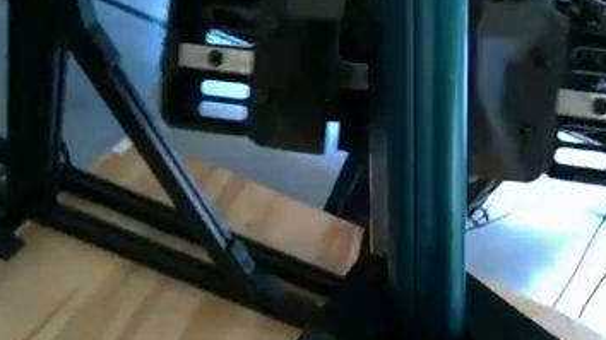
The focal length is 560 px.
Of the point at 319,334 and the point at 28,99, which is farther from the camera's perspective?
the point at 28,99

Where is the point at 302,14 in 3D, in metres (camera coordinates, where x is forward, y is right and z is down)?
(0.185, 0.000, -0.052)

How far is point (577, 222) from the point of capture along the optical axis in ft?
8.41

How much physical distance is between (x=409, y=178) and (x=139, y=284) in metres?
0.52

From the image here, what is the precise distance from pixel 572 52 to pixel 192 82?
0.475ft

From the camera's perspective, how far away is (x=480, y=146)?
7.03 inches

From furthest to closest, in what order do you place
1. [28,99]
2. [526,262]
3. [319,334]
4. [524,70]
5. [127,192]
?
[526,262] > [127,192] > [28,99] > [524,70] > [319,334]

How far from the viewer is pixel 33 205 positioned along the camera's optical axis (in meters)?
0.57

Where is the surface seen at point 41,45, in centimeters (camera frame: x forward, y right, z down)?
(45.8, -20.2, -9.7)

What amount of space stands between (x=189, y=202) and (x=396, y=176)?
1.481 feet

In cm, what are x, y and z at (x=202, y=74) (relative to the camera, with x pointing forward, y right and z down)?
(22.0, -3.8, -3.7)

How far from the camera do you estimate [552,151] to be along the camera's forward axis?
180mm

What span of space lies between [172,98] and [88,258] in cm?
39.5

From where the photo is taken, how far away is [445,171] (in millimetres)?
80

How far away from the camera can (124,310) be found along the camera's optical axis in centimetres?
52.8

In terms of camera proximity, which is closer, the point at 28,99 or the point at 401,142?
the point at 401,142

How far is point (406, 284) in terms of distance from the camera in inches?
3.21

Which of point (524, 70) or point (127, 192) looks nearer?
point (524, 70)

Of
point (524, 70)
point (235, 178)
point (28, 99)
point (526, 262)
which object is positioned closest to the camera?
point (524, 70)

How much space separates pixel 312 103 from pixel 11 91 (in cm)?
38.4

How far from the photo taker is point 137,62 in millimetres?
2520

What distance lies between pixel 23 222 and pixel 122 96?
0.20 meters

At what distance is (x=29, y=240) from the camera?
1.850 feet
